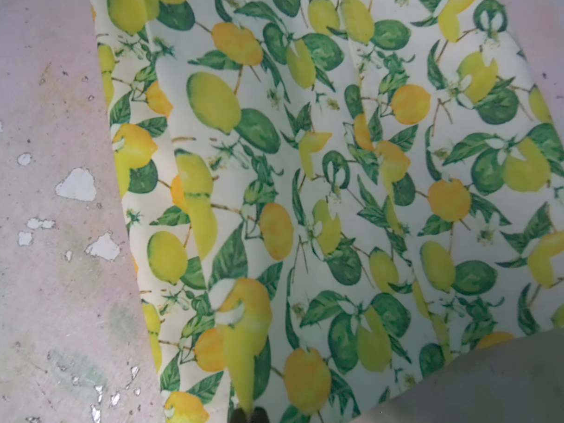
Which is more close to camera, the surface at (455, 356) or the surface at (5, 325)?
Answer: the surface at (5, 325)
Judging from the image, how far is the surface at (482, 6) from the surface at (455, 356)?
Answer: roughly 19.0 cm
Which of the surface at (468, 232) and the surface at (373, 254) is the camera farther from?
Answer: the surface at (468, 232)
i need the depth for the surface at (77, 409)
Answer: roughly 14.1 cm
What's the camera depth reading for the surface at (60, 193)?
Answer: roughly 15.7 cm
